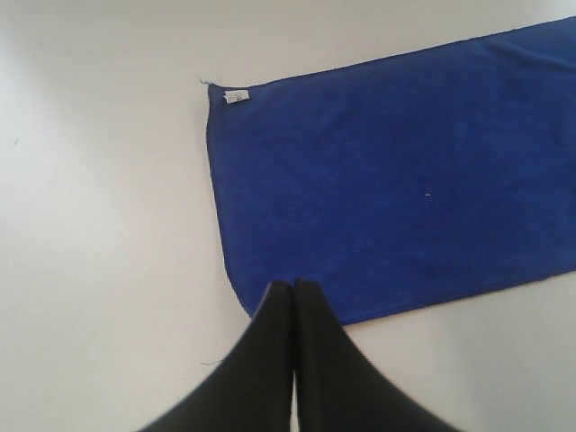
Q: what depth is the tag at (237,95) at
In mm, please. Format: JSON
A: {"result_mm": 492}
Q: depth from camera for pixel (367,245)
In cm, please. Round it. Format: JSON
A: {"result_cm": 39}
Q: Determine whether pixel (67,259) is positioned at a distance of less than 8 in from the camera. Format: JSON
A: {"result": false}
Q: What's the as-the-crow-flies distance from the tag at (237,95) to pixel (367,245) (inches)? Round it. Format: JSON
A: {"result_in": 9}
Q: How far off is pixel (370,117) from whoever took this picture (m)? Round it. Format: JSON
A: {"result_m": 0.46}
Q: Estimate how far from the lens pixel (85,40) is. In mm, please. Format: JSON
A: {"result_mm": 560}
